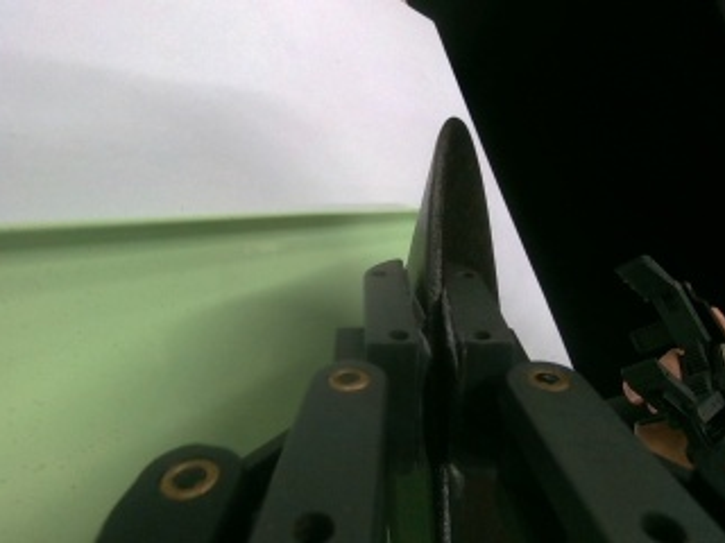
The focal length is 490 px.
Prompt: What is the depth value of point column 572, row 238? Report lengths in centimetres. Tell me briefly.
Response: About 110.6 centimetres from the camera.

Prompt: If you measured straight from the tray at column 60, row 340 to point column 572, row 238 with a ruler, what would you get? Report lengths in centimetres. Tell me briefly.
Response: It's about 111.6 centimetres.

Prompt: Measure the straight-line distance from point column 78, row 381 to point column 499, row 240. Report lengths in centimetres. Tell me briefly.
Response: Around 42.4 centimetres.

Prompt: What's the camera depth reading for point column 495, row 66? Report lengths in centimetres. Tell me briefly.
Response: It's about 112.6 centimetres away.

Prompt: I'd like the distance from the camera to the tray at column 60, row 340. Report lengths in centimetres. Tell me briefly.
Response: About 15.0 centimetres from the camera.

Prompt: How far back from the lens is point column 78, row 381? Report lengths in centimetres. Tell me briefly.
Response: Roughly 15.0 centimetres from the viewpoint.

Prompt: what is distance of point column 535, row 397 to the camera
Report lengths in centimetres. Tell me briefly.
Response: About 6.8 centimetres.

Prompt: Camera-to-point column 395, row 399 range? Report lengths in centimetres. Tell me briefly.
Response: It's about 8.1 centimetres away.

